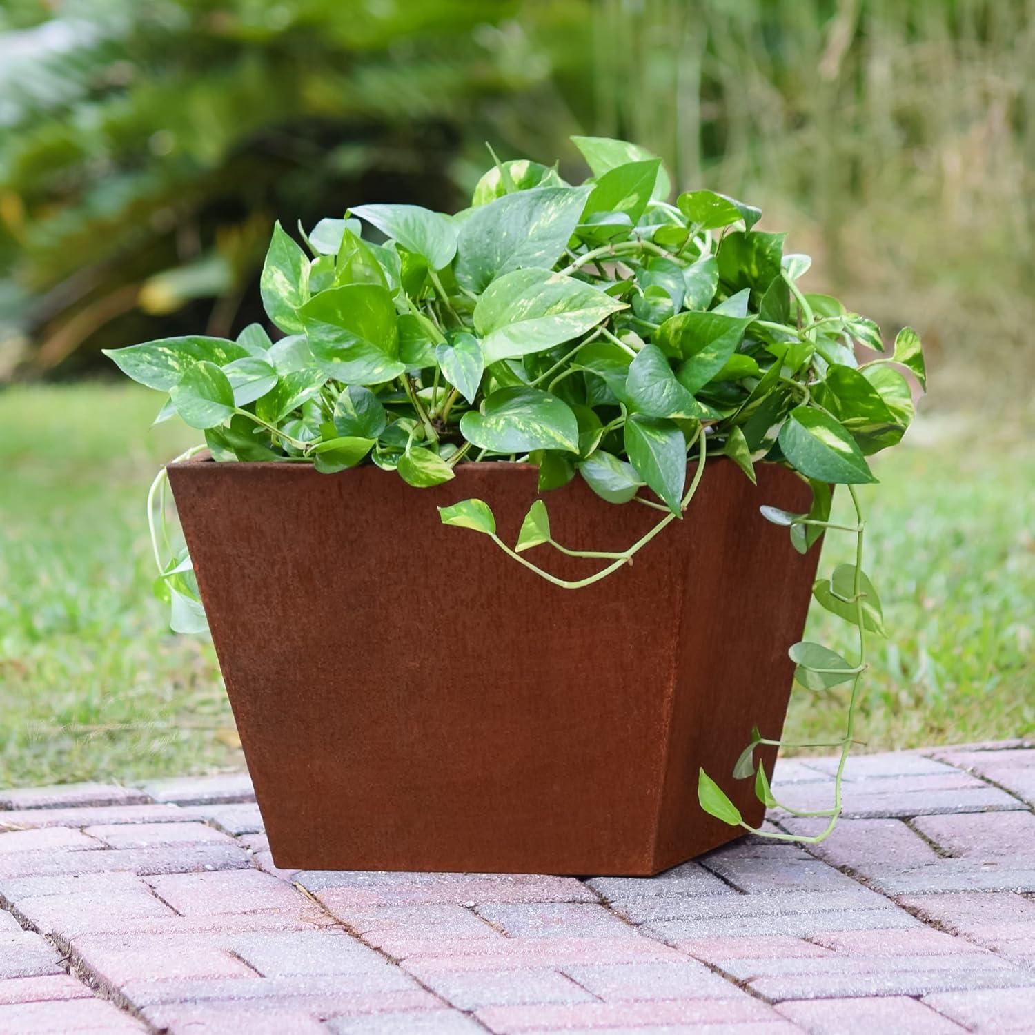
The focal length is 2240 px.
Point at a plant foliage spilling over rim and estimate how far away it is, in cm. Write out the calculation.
Position in the image: (555, 366)
Endpoints: (114, 354), (909, 410)
Size in pixels = √((909 − 114)² + (410 − 354)²) = 797 px
Actual size ≈ 76.6 cm
Distance = focal length × actual size / size in pixels = 2240 × 76.6 / 797 = 215.3 cm
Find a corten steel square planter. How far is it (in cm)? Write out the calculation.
Position in the image: (490, 666)
Endpoints: (215, 639), (790, 686)
Size in pixels = √((790 − 215)² + (686 − 639)²) = 577 px
Actual size ≈ 56.5 cm
Distance = focal length × actual size / size in pixels = 2240 × 56.5 / 577 = 219.3 cm
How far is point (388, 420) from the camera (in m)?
2.182
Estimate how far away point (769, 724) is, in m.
2.370
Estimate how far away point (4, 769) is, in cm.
278.0
